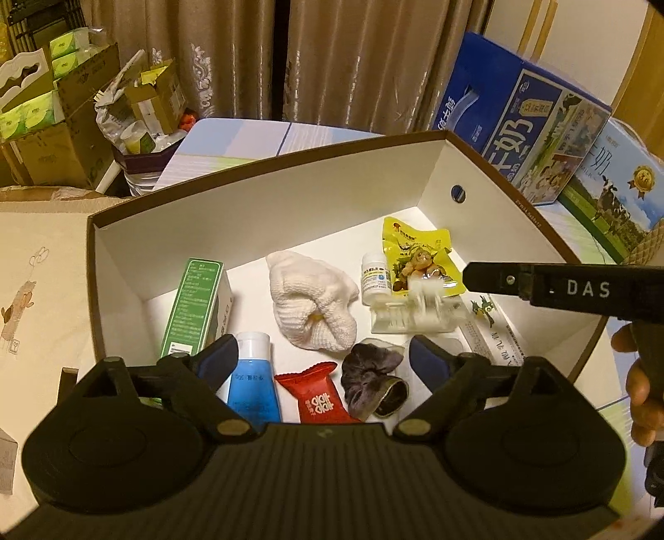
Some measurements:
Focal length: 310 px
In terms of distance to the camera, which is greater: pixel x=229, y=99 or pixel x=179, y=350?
pixel x=229, y=99

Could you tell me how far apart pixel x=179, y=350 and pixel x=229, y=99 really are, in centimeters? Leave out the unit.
143.1

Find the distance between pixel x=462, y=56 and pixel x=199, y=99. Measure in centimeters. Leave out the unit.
144.2

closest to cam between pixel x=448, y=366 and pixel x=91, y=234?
pixel x=448, y=366

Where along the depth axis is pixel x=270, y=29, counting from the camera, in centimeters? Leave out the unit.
98.1

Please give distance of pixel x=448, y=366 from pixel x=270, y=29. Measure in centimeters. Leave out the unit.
134.7

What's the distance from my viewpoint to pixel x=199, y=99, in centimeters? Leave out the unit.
131.9

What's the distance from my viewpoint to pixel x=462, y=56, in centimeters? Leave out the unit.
27.1

